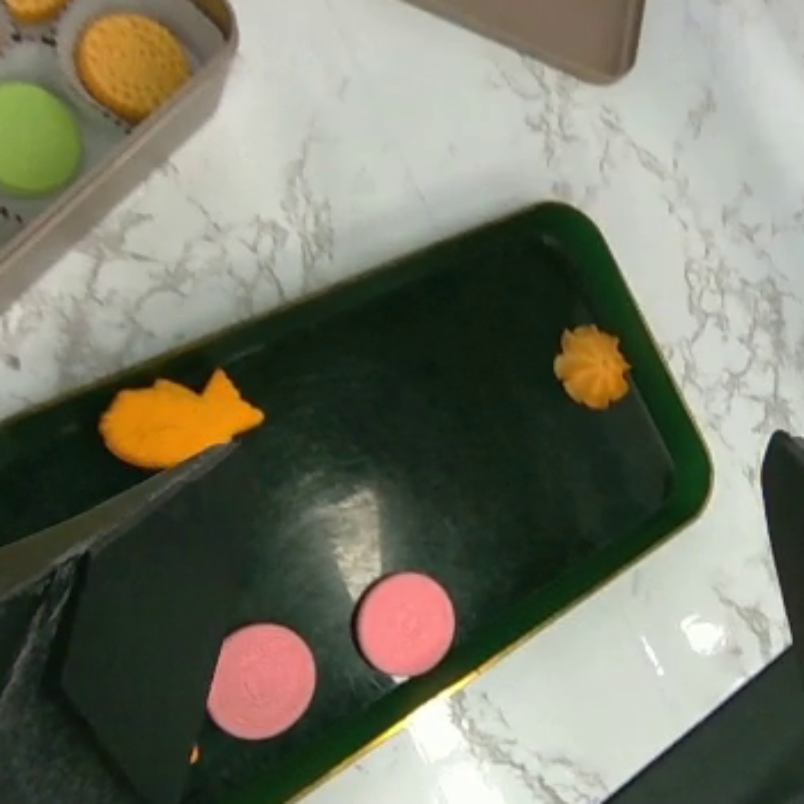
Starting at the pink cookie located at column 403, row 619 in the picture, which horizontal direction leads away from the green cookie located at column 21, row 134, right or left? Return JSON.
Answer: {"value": "right"}
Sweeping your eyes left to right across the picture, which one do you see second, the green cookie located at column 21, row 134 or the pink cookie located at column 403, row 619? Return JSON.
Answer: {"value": "the pink cookie"}
